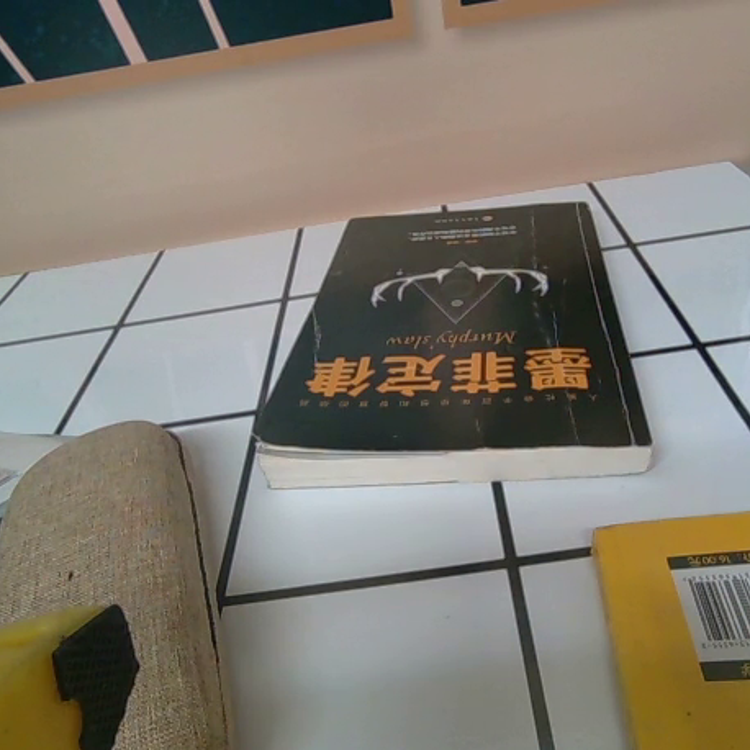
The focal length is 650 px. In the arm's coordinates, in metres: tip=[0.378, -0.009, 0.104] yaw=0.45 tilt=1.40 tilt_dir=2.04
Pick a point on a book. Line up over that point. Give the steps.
Book: pixel (459, 352)
Where the gripper would land: below the image
Offset right in the image ≈ 0.000 m
Offset up in the image ≈ 0.184 m
Image right, in the arm's axes = (cos(yaw), sin(yaw)) = (cos(0.45), sin(0.45)) = (0.900, 0.435)
Image up, in the arm's axes = (-sin(yaw), cos(yaw)) = (-0.435, 0.900)
Move = offset right × image right + offset up × image up = 0.000 × (0.900, 0.435) + 0.184 × (-0.435, 0.900) = (-0.080, 0.166) m
New position = tip + move = (0.378, -0.009) + (-0.080, 0.166) = (0.298, 0.157) m
Distance to move = √((-0.080)² + 0.166²) = 0.184 m
Lined up to begin with (within 0.02 m)? 0.184 ≥ 0.02, so no
